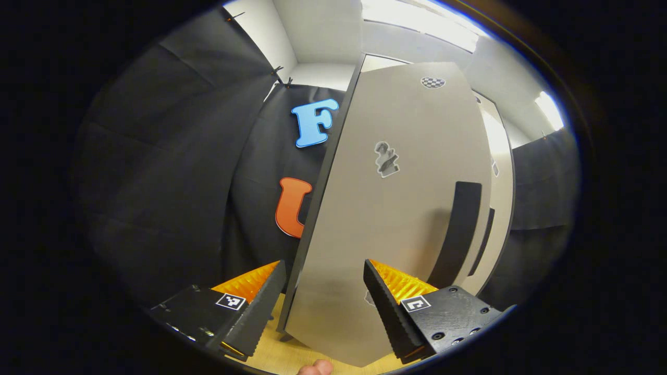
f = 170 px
How far is the spot at pixel column 297, row 130 from me, looking through this camera (centimetres)? 99 cm
How far is the spot at pixel column 293, row 86 from me, looking through this camera (centimetres)? 104 cm
How far is the spot at pixel column 291, row 210 from me, looking through this camera (centimetres)? 91 cm
How far is the spot at pixel column 259, row 254 from me, looking through this camera (centimetres)? 82 cm
How far is the spot at pixel column 379, row 300 from me, looking through this camera (centimetres)? 9 cm
